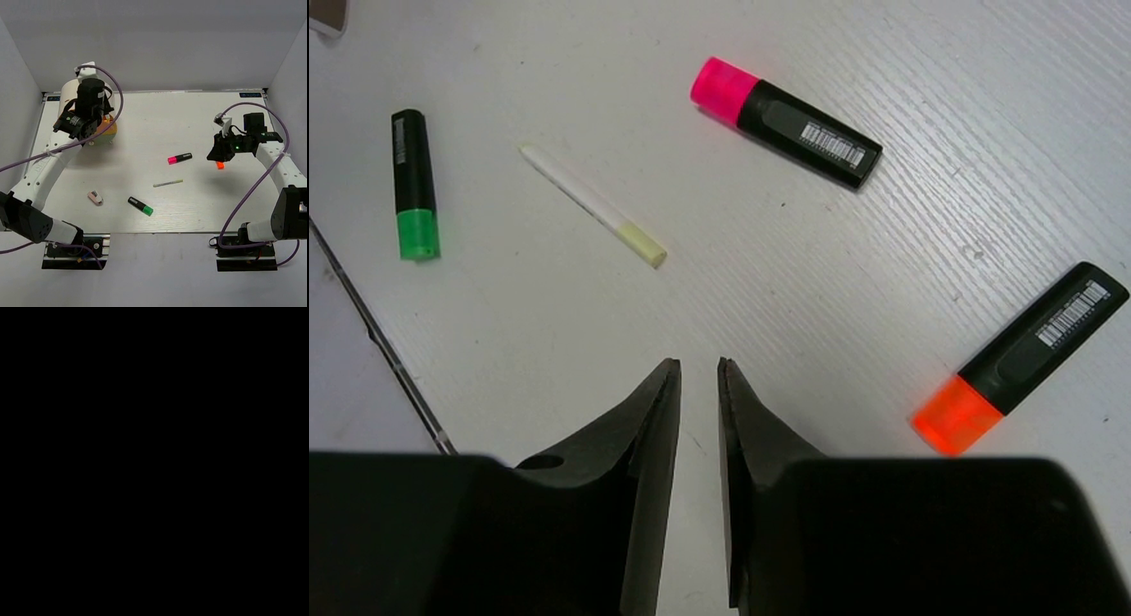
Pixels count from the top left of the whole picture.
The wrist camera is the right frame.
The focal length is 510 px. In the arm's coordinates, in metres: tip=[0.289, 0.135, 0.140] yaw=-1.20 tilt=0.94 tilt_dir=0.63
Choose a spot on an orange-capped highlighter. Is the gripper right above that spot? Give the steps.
Orange-capped highlighter: pixel (1022, 360)
Spot straight below the gripper: (789, 348)
Offset right in the image: about 0.107 m
Offset up in the image: about -0.003 m
Image right, in the arm's axes = (cos(yaw), sin(yaw)) = (cos(-1.20), sin(-1.20)) = (0.362, -0.932)
Image up, in the arm's axes = (-sin(yaw), cos(yaw)) = (0.932, 0.362)
Move = offset right * image right + offset up * image up = 0.107 * (0.362, -0.932) + (-0.003) * (0.932, 0.362) = (0.036, -0.101) m
Target = tip + move = (0.289, 0.135) + (0.036, -0.101) = (0.325, 0.034) m
Distance to move = sqrt(0.036^2 + (-0.101)^2) = 0.107 m
Lined up (within 0.02 m)? 0.107 >= 0.02, so no
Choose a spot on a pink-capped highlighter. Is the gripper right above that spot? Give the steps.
Pink-capped highlighter: pixel (787, 122)
Spot straight below the gripper: (789, 348)
Offset right in the image: about 0.002 m
Offset up in the image: about 0.115 m
Image right, in the arm's axes = (cos(yaw), sin(yaw)) = (cos(-1.20), sin(-1.20)) = (0.362, -0.932)
Image up, in the arm's axes = (-sin(yaw), cos(yaw)) = (0.932, 0.362)
Move = offset right * image right + offset up * image up = 0.002 * (0.362, -0.932) + 0.115 * (0.932, 0.362) = (0.108, 0.040) m
Target = tip + move = (0.289, 0.135) + (0.108, 0.040) = (0.397, 0.175) m
Distance to move = sqrt(0.108^2 + 0.040^2) = 0.115 m
Lined up (within 0.02 m)? 0.115 >= 0.02, so no
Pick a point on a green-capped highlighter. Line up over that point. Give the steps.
Green-capped highlighter: pixel (416, 183)
Spot straight below the gripper: (789, 348)
Offset right in the image: about -0.258 m
Offset up in the image: about 0.108 m
Image right, in the arm's axes = (cos(yaw), sin(yaw)) = (cos(-1.20), sin(-1.20)) = (0.362, -0.932)
Image up, in the arm's axes = (-sin(yaw), cos(yaw)) = (0.932, 0.362)
Move = offset right * image right + offset up * image up = -0.258 * (0.362, -0.932) + 0.108 * (0.932, 0.362) = (0.007, 0.280) m
Target = tip + move = (0.289, 0.135) + (0.007, 0.280) = (0.296, 0.415) m
Distance to move = sqrt(0.007^2 + 0.280^2) = 0.280 m
Lined up already (within 0.02 m)? 0.280 >= 0.02, so no
